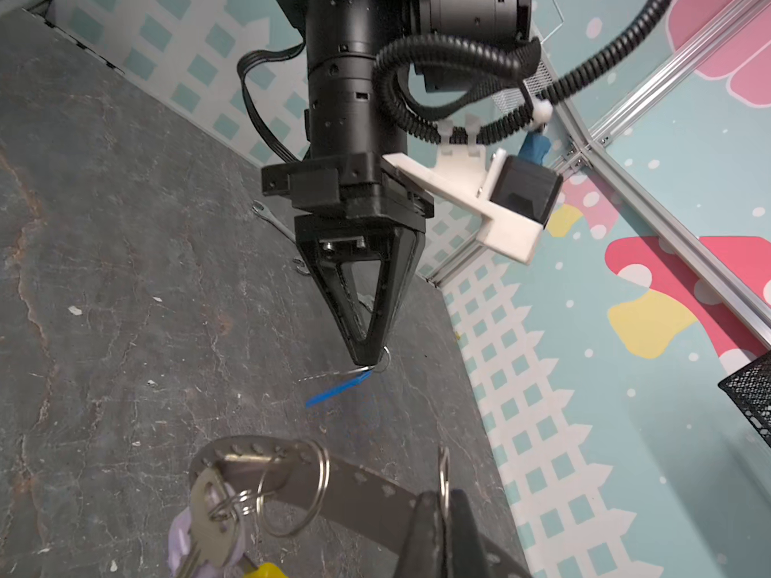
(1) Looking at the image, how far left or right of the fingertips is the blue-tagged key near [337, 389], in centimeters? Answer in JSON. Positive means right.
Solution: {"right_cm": -11.8}
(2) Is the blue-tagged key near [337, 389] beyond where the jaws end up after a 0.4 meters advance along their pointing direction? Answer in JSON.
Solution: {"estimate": false}
